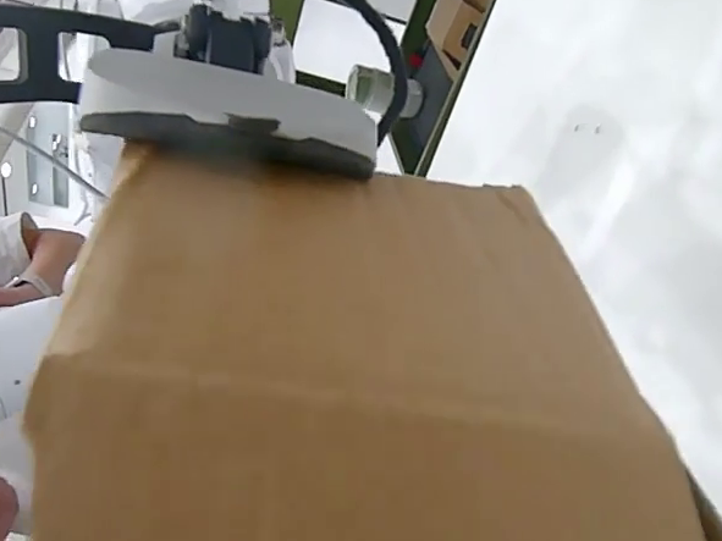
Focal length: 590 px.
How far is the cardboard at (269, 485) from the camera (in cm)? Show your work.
Physical size ≈ 7.4 cm
Edge pixels: (35, 479), (692, 498)
Size in pixels = √((692 - 35)² + (498 - 479)²) = 657 px
Depth = focal length · physical size / size in pixels = 590 · 7.4 / 657 = 6.6 cm
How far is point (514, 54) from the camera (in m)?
0.481
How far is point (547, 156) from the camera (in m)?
0.426
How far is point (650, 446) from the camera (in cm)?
7.3
